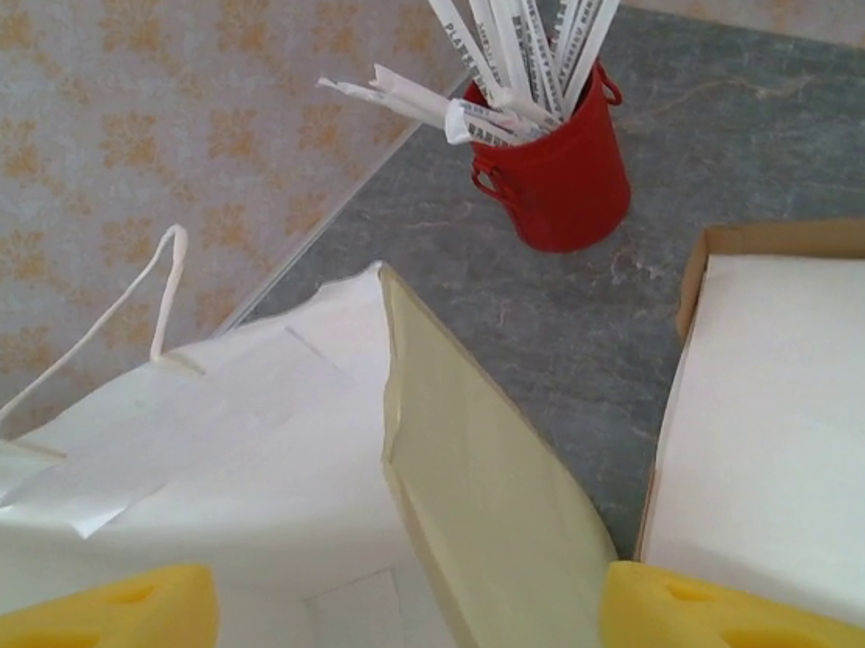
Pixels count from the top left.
Tell me: which way should the gripper move sideways to avoid the red bucket seen at (563,187), left or right? Left.
The paper bag seen at (228,455) is the target. Which way does the red bucket seen at (563,187) have to move in the image to reach it, right or left? Left.
How does the paper bag seen at (228,455) compare with the red bucket seen at (563,187) in distance from the camera? Answer closer or farther. Closer.
